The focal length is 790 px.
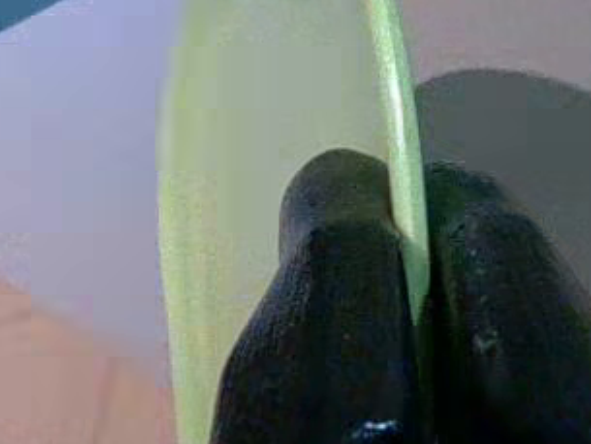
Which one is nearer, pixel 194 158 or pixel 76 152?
pixel 194 158

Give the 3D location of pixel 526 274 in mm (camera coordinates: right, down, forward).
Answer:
(20, 5, 69)

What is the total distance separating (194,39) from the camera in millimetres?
241

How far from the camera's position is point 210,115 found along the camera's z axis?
0.24 metres

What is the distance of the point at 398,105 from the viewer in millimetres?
79

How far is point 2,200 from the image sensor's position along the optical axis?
0.45 meters

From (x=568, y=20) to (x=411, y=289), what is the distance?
0.28m

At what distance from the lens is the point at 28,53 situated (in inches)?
13.98

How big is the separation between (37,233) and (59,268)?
38 mm

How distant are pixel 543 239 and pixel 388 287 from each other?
0.058 ft

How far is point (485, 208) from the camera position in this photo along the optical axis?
78 mm

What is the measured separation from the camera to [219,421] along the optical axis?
66 mm

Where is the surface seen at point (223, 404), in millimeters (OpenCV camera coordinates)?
(-6, 15, 67)

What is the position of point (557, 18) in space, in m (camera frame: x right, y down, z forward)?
(0.110, -0.085, 0.317)

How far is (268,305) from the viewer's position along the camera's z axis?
0.234 feet

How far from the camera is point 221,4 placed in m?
0.22

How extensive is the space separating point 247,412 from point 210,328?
0.20 meters

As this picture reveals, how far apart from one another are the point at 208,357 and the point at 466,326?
196mm
